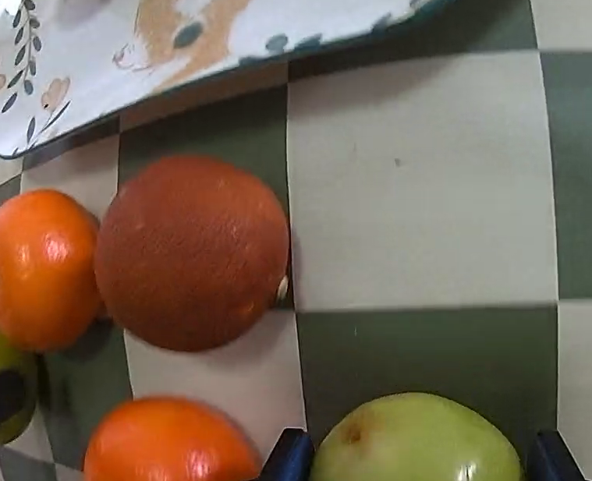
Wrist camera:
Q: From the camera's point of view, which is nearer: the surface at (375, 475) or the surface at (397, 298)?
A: the surface at (375, 475)
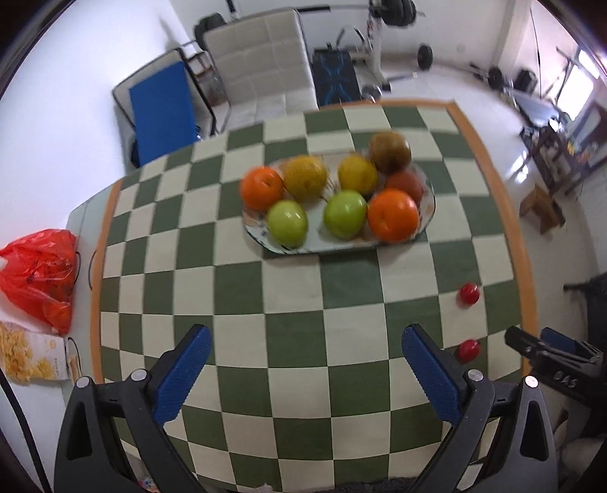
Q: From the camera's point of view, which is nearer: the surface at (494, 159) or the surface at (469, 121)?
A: the surface at (469, 121)
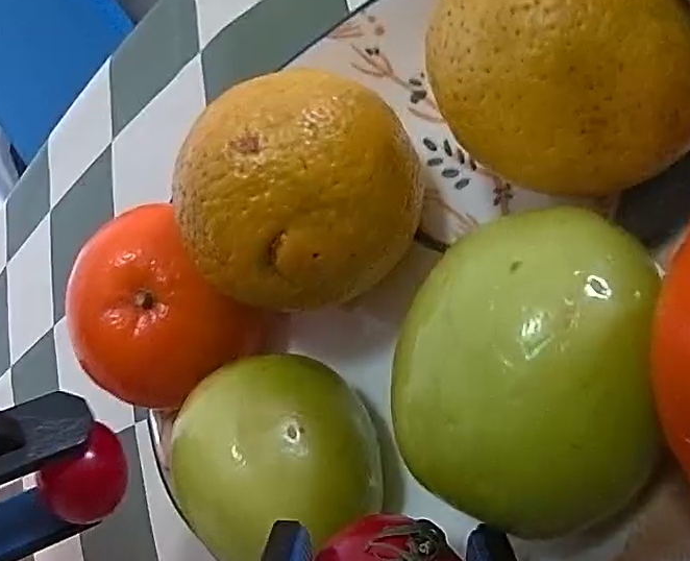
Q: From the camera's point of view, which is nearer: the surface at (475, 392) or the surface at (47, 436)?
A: the surface at (475, 392)
